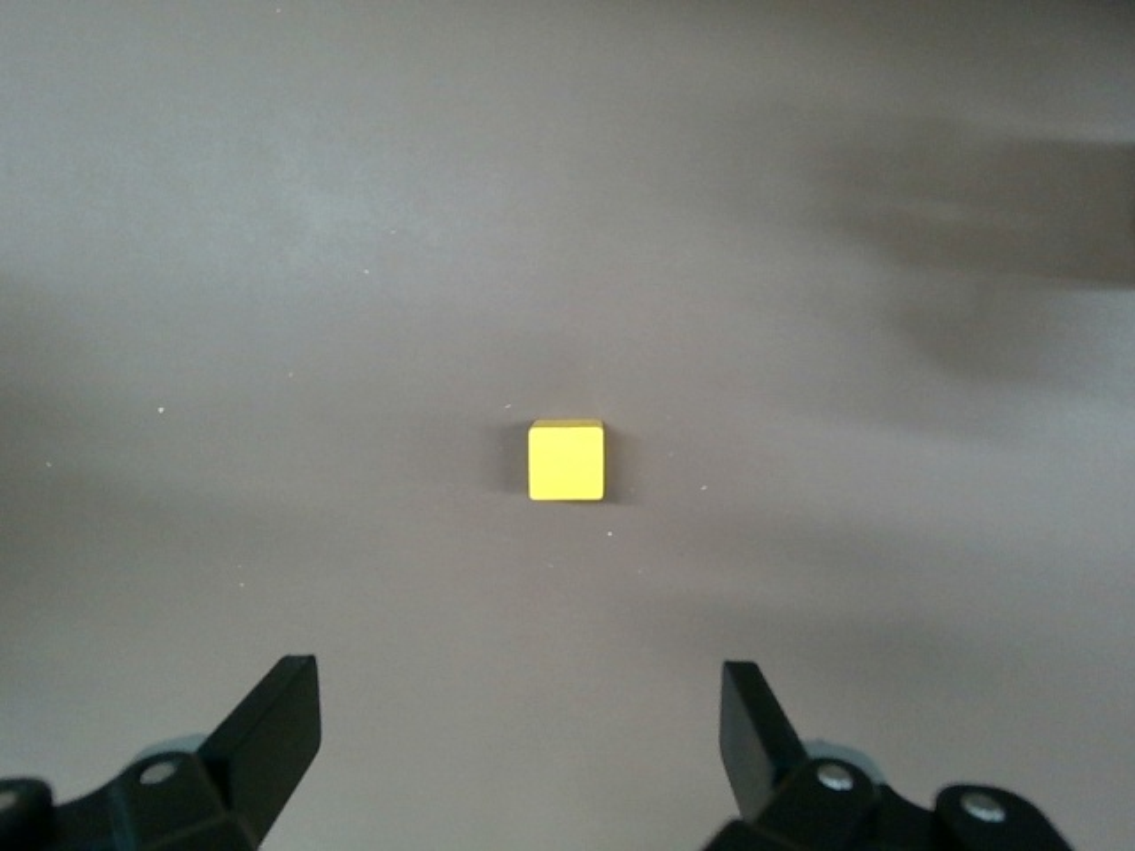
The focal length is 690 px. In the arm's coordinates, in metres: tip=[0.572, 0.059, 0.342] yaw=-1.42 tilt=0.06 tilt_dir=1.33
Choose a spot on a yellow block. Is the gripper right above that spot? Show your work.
Yellow block: pixel (564, 447)
Going straight down, the gripper lands at: (576, 475)
Gap right in the picture ≈ -0.008 m
Gap up in the picture ≈ 0.018 m
Picture right, in the arm's axes = (cos(yaw), sin(yaw)) = (cos(-1.42), sin(-1.42)) = (0.150, -0.989)
Picture up, in the arm's axes = (-sin(yaw), cos(yaw)) = (0.989, 0.150)
Move = gap right * picture right + gap up * picture up = -0.008 * (0.150, -0.989) + 0.018 * (0.989, 0.150) = (0.017, 0.011) m
Goal = tip + move = (0.572, 0.059) + (0.017, 0.011) = (0.589, 0.070) m
Distance to move = sqrt(0.017^2 + 0.011^2) = 0.02025 m
Lined up (within 0.02 m)? 0.02025 >= 0.02, so no
